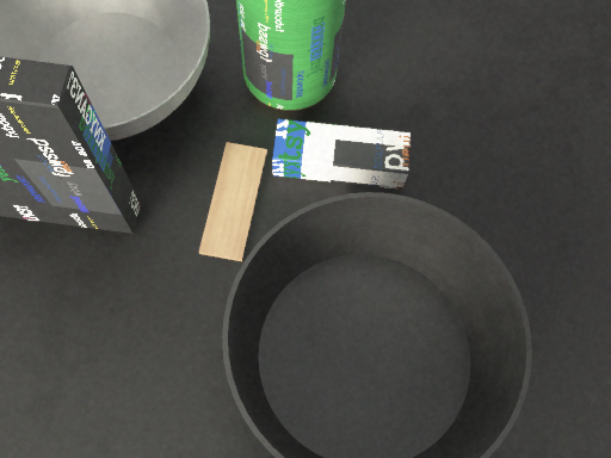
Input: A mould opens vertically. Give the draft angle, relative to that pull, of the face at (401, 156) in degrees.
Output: 88
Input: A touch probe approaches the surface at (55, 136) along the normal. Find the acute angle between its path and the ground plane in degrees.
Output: 0
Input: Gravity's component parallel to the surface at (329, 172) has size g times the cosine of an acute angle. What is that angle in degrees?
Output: 0
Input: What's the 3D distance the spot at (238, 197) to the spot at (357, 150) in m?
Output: 0.07
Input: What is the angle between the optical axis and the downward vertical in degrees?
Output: 21
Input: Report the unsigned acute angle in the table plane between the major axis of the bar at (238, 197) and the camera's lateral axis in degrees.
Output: 80
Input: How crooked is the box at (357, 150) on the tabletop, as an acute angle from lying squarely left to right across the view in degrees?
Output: 6
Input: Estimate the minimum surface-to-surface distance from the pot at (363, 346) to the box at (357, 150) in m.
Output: 0.03
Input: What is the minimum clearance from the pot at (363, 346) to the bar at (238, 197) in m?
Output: 0.02
